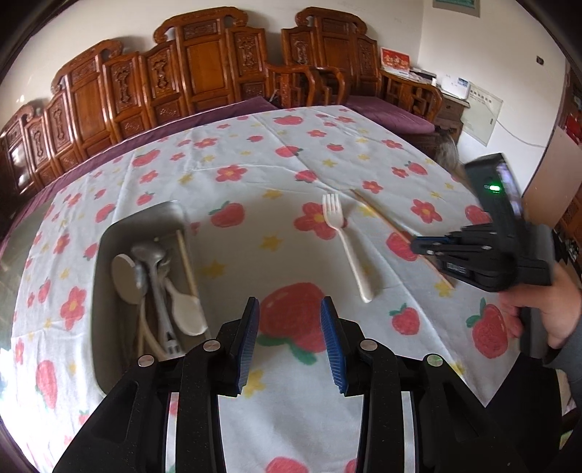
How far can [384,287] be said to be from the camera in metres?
0.23

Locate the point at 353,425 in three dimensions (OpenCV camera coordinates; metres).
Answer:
(0.055, 0.154, 0.143)

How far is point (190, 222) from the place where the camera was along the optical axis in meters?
0.29

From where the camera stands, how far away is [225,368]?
0.229 ft

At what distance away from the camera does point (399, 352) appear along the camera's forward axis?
184 mm

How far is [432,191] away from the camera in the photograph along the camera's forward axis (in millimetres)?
349

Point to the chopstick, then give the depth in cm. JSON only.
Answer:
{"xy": [379, 213], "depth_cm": 30.4}

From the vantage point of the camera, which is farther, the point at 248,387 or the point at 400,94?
the point at 400,94

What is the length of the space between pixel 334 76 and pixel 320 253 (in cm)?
88.5

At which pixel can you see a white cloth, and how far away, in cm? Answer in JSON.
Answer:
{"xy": [255, 175], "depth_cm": 36.1}

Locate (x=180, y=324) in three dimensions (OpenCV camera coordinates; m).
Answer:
(-0.107, 0.075, 0.191)

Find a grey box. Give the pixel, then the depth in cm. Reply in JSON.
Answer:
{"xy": [106, 239], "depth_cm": 20.8}

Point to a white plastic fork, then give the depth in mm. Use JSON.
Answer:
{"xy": [345, 243], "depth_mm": 267}

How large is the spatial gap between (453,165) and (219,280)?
6.275 feet

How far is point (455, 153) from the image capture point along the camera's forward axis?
130.1 centimetres

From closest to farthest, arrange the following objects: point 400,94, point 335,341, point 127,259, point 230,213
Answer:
1. point 335,341
2. point 127,259
3. point 230,213
4. point 400,94

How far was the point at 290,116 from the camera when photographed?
0.56 m

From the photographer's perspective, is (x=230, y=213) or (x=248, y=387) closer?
(x=248, y=387)

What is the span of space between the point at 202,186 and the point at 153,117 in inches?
39.48

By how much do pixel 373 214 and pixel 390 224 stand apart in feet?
0.09

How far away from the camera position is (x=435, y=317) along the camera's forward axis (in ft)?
0.67
